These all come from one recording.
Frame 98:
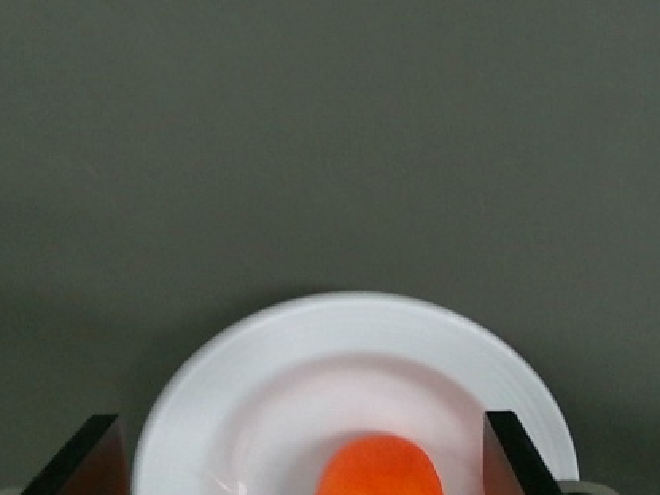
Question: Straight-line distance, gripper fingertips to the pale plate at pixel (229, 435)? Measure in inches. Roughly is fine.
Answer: 6 inches

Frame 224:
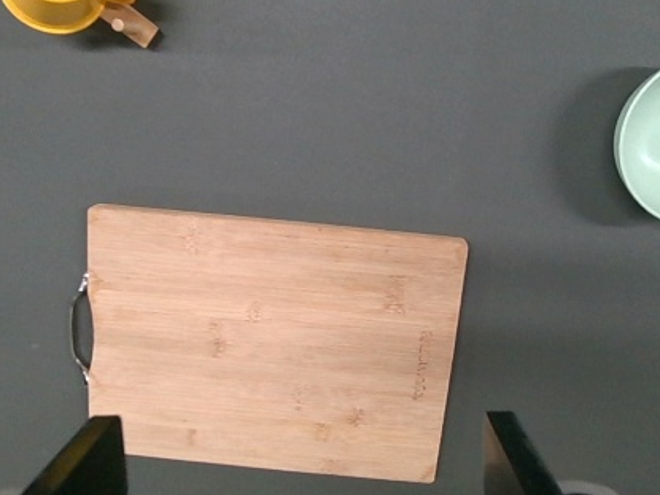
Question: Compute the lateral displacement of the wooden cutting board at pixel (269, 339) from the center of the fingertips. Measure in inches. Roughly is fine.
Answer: 2 inches to the left

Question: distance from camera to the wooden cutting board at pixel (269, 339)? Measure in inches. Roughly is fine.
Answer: 22 inches

